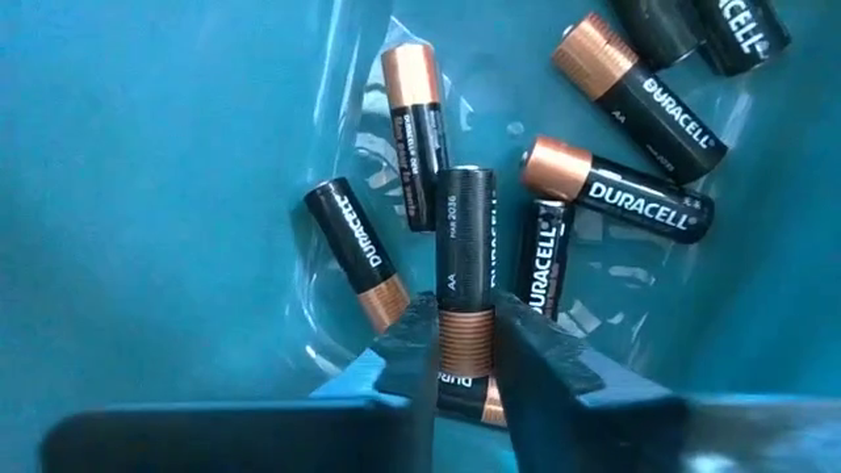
**Suppose you trimmed away the left half of the picture. Would most of the dark battery located at (749, 38) remain?**
yes

**If I stand where the camera is, which way do I move my hand to go from the dark battery located at (749, 38) to the coppery battery located at (334, 205), right or left?**
left

**If this photo were turned upside down, which would then appear higher in it: the dark battery located at (749, 38) or the coppery battery located at (334, 205)?**
the coppery battery

